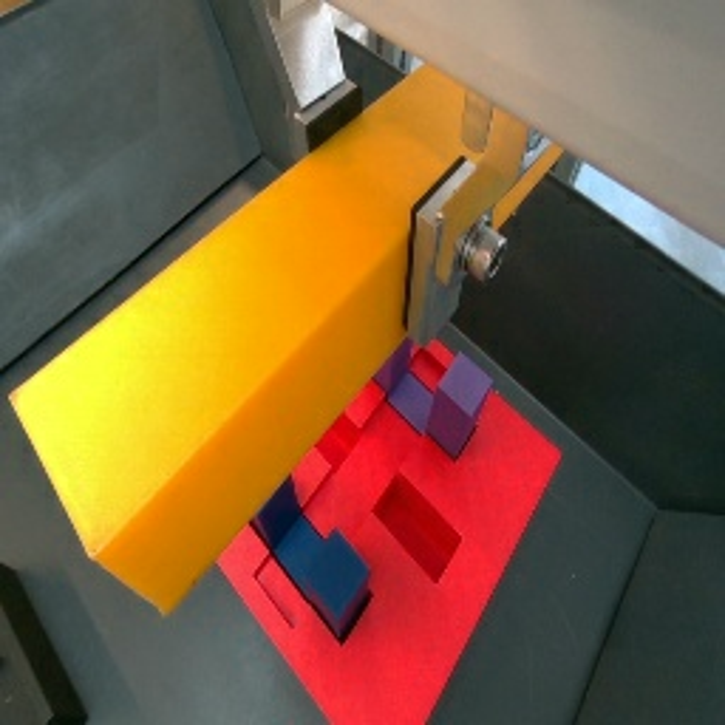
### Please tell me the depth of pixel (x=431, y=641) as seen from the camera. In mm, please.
Approximately 302 mm.

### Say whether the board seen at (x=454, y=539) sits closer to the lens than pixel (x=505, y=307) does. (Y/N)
Y.

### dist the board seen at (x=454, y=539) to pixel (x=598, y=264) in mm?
About 193 mm apart.

